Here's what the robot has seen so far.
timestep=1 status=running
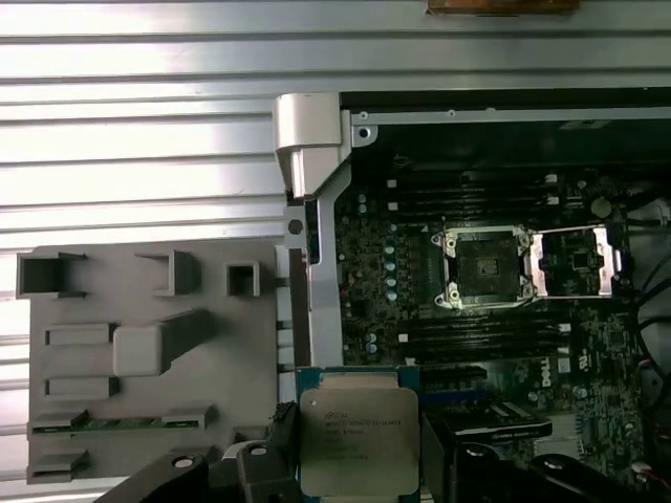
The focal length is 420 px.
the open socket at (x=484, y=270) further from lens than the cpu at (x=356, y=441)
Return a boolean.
true
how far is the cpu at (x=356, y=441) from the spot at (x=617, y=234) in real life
14.6 in
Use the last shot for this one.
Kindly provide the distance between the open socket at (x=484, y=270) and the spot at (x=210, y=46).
13.2 in
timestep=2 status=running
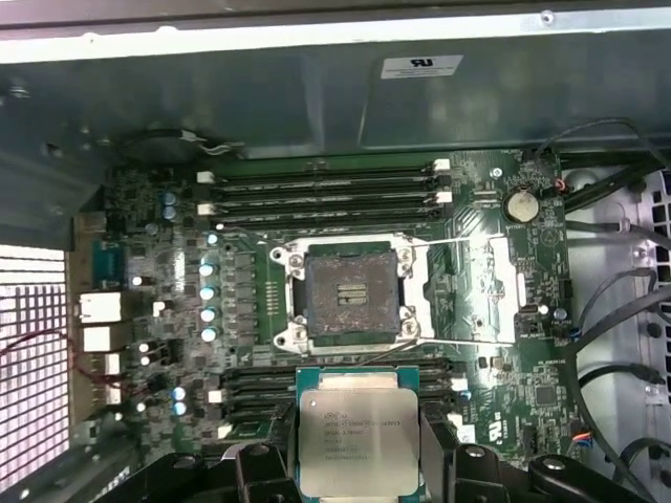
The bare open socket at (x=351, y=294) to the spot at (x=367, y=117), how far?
4.3 in
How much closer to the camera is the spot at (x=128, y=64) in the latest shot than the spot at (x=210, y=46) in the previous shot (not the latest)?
10.5 in
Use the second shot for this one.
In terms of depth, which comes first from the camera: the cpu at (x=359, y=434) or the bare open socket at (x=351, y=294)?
the cpu
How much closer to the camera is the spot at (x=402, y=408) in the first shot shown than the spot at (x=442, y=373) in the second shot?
4.5 in
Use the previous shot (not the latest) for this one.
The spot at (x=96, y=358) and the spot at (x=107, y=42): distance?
11.7 in
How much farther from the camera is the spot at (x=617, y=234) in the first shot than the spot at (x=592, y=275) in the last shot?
4.3 in
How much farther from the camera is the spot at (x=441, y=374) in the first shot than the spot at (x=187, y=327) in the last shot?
4.1 in
